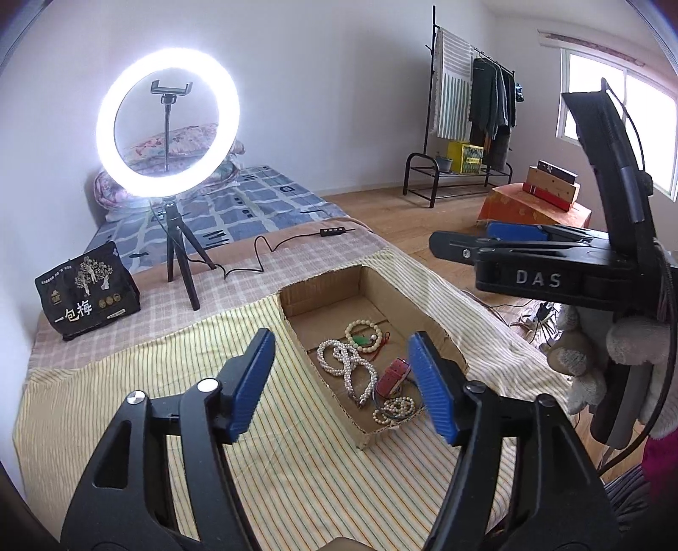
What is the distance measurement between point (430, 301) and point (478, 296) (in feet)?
2.256

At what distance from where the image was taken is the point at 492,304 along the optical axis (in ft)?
3.155

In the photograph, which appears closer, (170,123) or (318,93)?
(170,123)

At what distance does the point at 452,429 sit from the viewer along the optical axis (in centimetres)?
6.1

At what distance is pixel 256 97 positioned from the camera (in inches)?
52.18

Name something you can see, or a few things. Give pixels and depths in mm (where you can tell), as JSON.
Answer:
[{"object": "pink-strapped watch", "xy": [395, 375], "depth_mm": 275}, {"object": "long pearl necklace", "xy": [345, 359]}, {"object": "green pendant", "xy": [361, 340], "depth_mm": 386}, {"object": "open cardboard box", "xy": [368, 279], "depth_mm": 455}, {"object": "small pearl bracelet", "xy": [396, 409]}]

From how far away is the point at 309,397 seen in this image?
1.014 feet

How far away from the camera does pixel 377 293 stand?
1.459ft

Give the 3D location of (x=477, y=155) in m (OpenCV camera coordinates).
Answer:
(1.237, -1.008, 1.965)

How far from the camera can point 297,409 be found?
0.963ft

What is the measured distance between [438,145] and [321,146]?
105.3 cm

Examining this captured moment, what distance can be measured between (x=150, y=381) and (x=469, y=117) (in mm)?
2537

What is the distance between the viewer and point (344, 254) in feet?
2.010

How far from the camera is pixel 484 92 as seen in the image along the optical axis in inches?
62.96

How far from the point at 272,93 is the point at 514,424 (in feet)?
5.932

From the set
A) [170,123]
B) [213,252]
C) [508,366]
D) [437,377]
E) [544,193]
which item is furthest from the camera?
[544,193]

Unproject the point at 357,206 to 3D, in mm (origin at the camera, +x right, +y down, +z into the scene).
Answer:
(122, -425, 1797)

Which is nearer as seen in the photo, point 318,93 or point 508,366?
point 508,366
